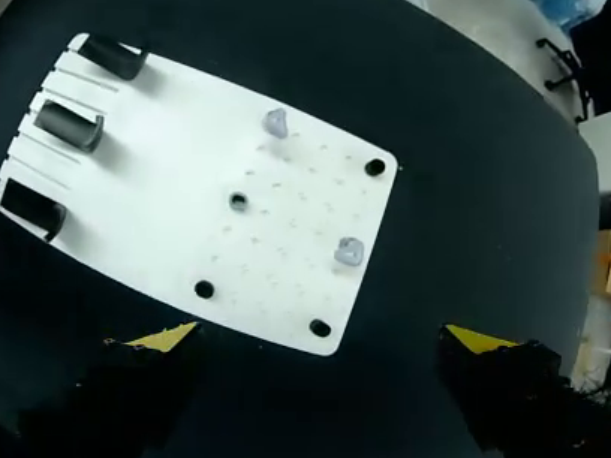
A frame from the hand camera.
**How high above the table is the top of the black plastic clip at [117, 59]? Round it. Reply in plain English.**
Measured up from the table, the highest point of the black plastic clip at [117, 59] is at 4 centimeters.

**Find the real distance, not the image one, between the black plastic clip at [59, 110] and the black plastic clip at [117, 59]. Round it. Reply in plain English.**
The actual distance between the black plastic clip at [59, 110] and the black plastic clip at [117, 59] is close to 5 centimeters.

